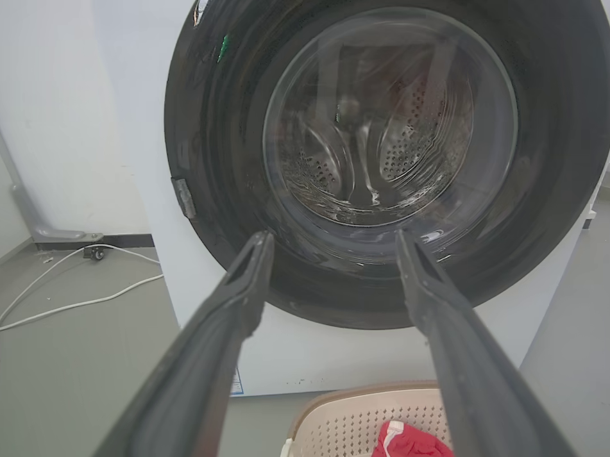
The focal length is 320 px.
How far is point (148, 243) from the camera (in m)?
1.060
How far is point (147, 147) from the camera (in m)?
0.349
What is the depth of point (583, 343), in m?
0.720
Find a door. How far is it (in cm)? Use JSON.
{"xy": [549, 127], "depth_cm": 34.7}
